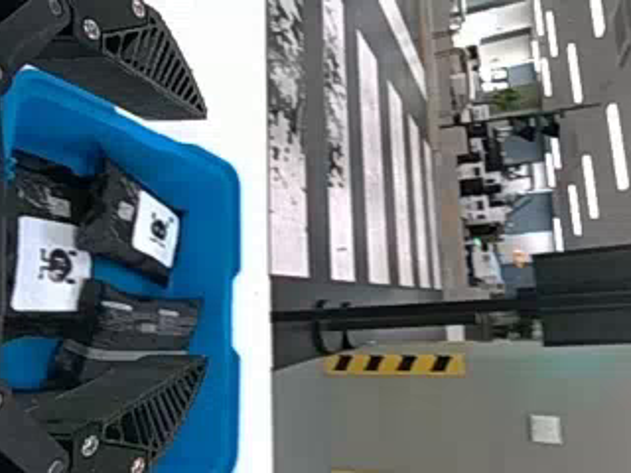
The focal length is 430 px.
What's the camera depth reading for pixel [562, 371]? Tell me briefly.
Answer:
The depth is 6.4 ft.
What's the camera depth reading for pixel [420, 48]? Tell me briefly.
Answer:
The depth is 19.9 ft.
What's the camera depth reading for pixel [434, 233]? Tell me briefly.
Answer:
The depth is 19.8 ft.
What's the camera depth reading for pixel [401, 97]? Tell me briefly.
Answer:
The depth is 16.1 ft.
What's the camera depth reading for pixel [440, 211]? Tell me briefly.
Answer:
The depth is 21.3 ft.
